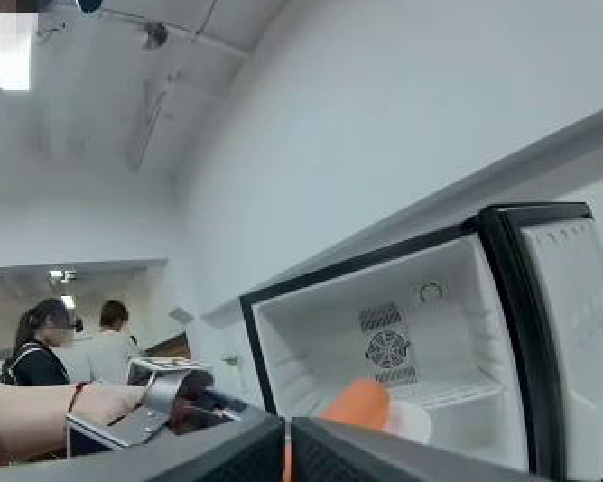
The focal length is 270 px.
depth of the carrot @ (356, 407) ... 0.18 m
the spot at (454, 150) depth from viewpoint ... 0.88 m
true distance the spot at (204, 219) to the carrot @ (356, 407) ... 2.31 m
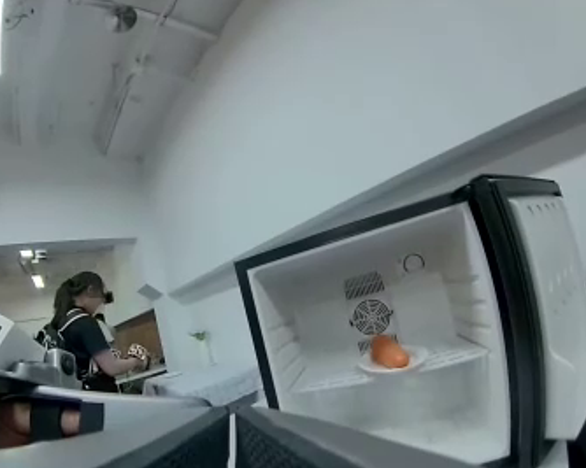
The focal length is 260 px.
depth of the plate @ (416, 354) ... 0.47 m
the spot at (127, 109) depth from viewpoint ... 2.07 m
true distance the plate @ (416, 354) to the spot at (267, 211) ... 1.12 m
